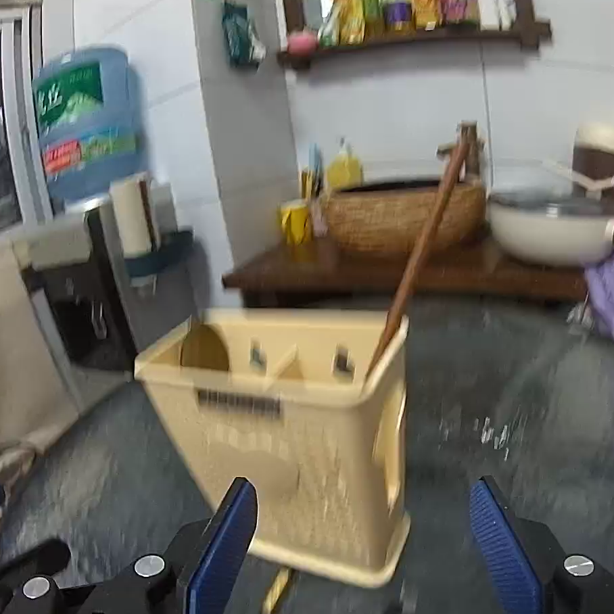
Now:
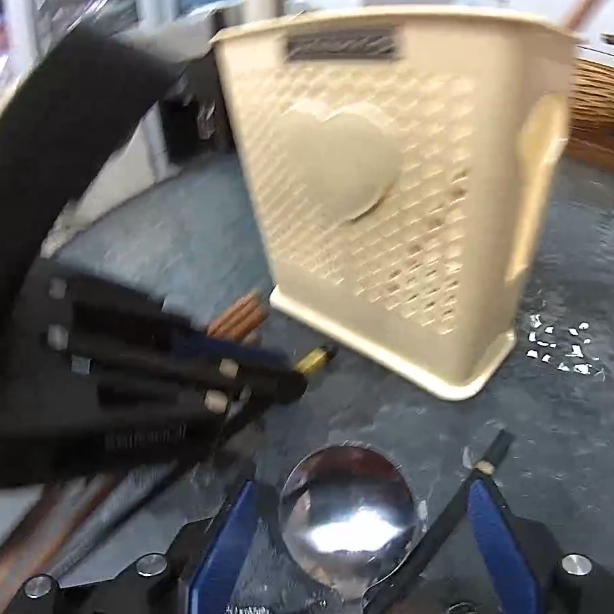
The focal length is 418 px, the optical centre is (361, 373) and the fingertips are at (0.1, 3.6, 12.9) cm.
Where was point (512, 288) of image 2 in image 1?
[396, 502]
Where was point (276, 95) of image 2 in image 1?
[200, 427]
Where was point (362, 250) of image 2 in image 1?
[288, 518]
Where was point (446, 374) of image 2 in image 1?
[368, 570]
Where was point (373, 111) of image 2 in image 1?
[275, 448]
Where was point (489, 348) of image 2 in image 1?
[392, 539]
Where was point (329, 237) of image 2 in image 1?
[263, 509]
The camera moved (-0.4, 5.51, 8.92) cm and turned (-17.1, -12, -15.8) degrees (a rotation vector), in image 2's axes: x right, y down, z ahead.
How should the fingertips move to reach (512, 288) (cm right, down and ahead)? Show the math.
In image 1: (396, 502)
Lens distortion: too large to triangulate
Depth by eye ~ 17.0 cm
Right of the camera ~ 6.6 cm
Down from the camera ~ -3.7 cm
Offset = (right, down, depth) - fingertips = (6.6, -3.7, 17.0) - (0.1, 3.6, 12.9) = (6.5, -7.3, 4.1) cm
Between the fingers? no
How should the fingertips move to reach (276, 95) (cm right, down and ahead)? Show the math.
In image 1: (200, 427)
Lens distortion: too large to triangulate
Depth by eye ~ 13.6 cm
Right of the camera ~ -3.4 cm
Down from the camera ~ -11.1 cm
Offset = (right, down, depth) - fingertips = (-3.4, -11.1, 13.6) - (0.1, 3.6, 12.9) = (-3.5, -14.7, 0.7) cm
Between the fingers? no
